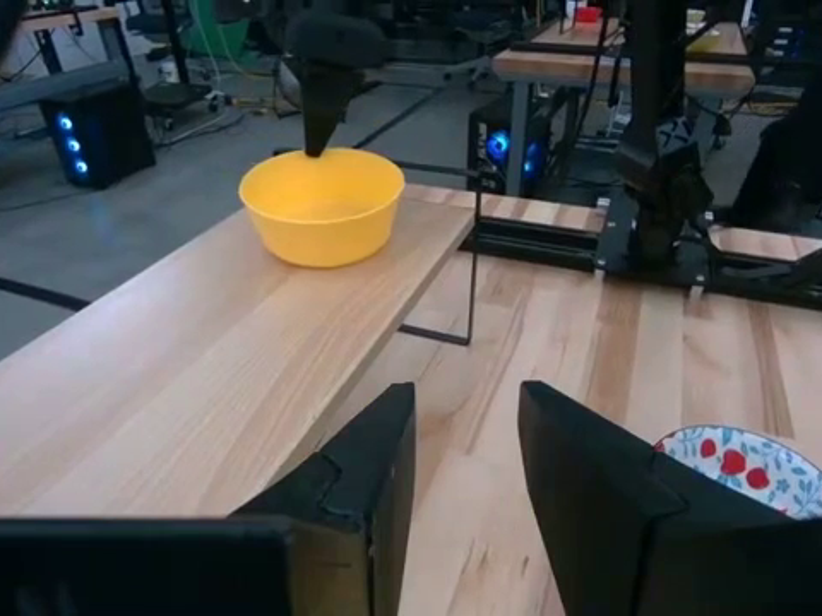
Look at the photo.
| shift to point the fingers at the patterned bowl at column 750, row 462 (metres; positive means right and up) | [0.219, -0.174] |
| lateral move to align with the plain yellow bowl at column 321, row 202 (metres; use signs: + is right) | -0.093 |
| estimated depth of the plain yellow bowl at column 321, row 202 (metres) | 0.448 |
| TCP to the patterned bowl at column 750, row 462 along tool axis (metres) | 0.230 |
